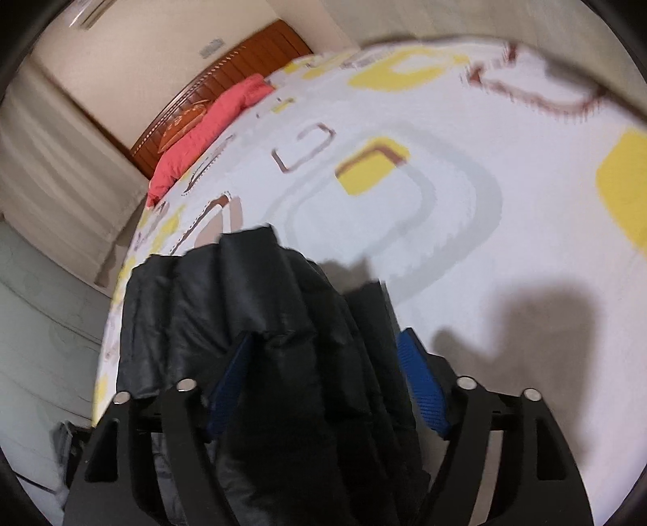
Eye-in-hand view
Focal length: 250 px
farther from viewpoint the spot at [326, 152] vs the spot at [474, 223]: spot at [326, 152]
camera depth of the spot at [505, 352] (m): 0.11
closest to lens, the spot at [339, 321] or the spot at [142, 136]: spot at [339, 321]
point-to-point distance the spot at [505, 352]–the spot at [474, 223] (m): 0.10
